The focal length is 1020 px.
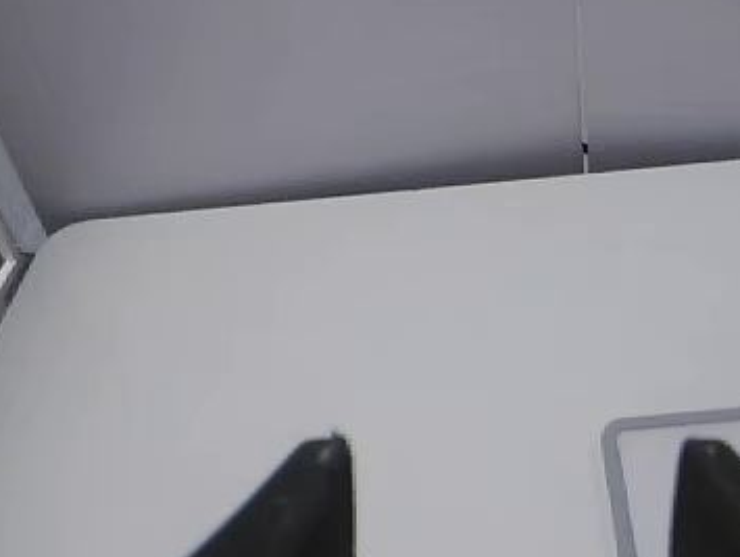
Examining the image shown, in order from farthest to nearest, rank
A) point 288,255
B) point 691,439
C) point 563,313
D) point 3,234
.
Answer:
point 3,234
point 288,255
point 563,313
point 691,439

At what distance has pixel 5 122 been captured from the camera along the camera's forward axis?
0.735m

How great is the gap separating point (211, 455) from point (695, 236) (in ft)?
1.039

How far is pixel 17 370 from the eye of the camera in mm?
676

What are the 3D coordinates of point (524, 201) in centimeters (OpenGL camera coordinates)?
(10.4, 5.2, -68.7)

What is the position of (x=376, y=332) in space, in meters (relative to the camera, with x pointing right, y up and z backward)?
(0.004, -0.033, -0.626)

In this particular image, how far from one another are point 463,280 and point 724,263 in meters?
0.161

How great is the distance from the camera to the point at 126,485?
58.4cm

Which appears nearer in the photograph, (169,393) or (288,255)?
(169,393)

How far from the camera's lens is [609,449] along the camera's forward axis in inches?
20.40

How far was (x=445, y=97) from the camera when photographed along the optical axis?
0.690 m

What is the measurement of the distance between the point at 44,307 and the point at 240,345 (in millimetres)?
155

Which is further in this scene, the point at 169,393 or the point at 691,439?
the point at 169,393

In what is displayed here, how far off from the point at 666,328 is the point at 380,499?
188mm

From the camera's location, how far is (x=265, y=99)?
704 mm

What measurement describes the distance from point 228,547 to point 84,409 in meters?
0.565

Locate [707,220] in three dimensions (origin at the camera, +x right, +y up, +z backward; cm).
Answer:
(21.4, 3.7, -63.1)

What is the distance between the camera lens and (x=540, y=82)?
675 mm

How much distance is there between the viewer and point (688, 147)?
0.697 metres

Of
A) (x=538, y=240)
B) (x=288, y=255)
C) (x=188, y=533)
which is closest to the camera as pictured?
(x=188, y=533)

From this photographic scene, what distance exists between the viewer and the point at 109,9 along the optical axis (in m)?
0.672

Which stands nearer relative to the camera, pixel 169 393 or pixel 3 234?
pixel 169 393

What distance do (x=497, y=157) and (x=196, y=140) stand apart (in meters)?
0.209
